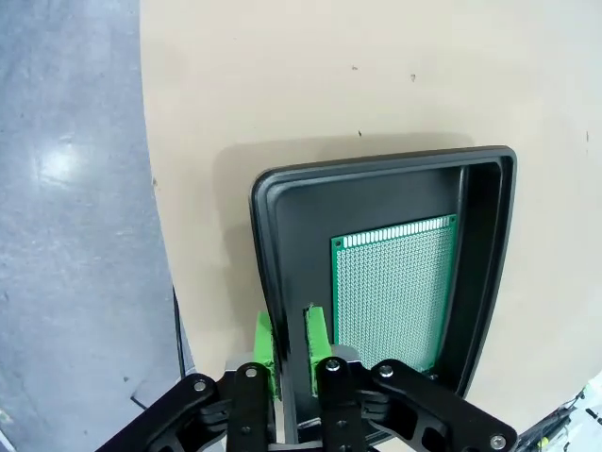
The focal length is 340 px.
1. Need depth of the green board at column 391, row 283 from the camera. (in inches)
7.3 inches
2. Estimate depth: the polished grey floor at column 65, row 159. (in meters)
0.782 meters
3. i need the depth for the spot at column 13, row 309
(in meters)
0.870 meters
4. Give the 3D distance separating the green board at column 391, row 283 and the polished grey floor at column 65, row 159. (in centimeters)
95.1 centimeters
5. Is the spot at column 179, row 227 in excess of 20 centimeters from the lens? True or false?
False
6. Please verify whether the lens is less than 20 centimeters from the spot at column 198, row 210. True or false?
True
